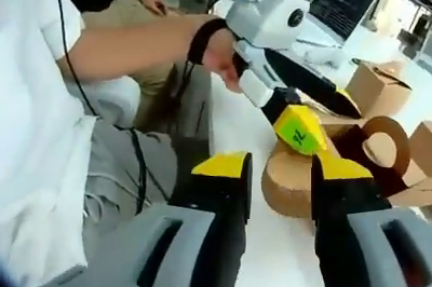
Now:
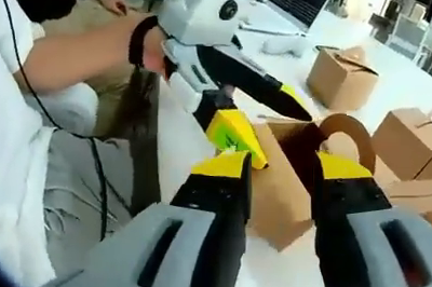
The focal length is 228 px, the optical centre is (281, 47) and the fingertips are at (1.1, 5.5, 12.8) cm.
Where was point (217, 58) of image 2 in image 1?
[282, 61]
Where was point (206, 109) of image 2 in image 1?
[276, 104]
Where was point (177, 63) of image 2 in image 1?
[250, 62]
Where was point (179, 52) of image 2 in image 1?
[251, 52]
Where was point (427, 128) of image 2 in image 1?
out of view
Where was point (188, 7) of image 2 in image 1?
[261, 13]
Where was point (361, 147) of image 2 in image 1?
[399, 147]
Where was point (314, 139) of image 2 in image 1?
[357, 138]
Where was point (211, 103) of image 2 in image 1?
[281, 98]
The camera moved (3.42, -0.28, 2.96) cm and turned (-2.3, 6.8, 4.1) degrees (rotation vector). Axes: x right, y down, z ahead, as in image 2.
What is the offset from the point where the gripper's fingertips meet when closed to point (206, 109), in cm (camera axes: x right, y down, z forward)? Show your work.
In image 1: (276, 104)
Lens distortion: too large to triangulate
Depth: about 16.2 cm
Right of the camera: about -5.6 cm
Down from the camera: about 4.7 cm
From the fingertips = (right, down, depth) - fingertips = (-5.6, 4.7, 16.2) - (1.1, 5.5, 12.8) = (-6.7, -0.8, 3.4) cm
Would the fingertips close on that exact spot? no
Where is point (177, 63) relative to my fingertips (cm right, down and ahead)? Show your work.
In image 1: (250, 62)
Lens distortion: too large to triangulate
Depth: about 17.5 cm
Right of the camera: about -8.6 cm
Down from the camera: about 1.3 cm
From the fingertips = (right, down, depth) - fingertips = (-8.6, 1.3, 17.5) - (1.1, 5.5, 12.8) = (-9.7, -4.2, 4.7) cm
Would the fingertips close on that exact spot? no
